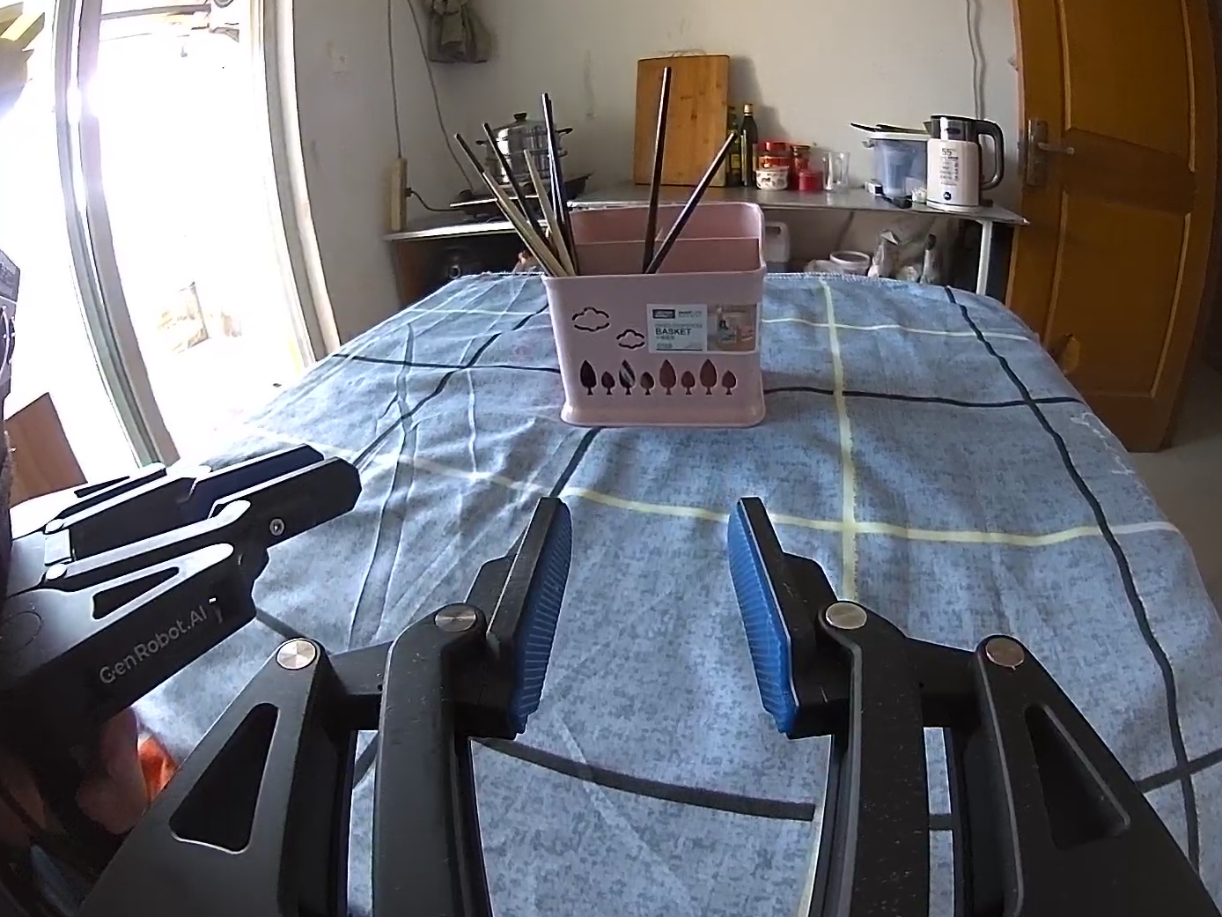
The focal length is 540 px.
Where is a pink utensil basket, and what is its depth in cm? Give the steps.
Pixel: (666, 349)
Edges: (550, 314), (760, 314)
Size in the image = 760 - 550 = 210 px
Physical size ≈ 13.9 cm
Distance from the camera = focal length * physical size / size in the image = 540 * 13.9 / 210 = 35.7 cm
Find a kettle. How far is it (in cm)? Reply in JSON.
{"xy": [954, 138], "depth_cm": 105.5}
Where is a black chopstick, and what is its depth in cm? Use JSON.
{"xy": [651, 230], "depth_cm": 33.5}
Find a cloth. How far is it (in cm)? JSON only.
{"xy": [924, 453], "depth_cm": 31.2}
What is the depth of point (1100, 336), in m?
1.186
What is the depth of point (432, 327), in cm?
60.8
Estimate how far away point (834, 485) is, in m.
0.297
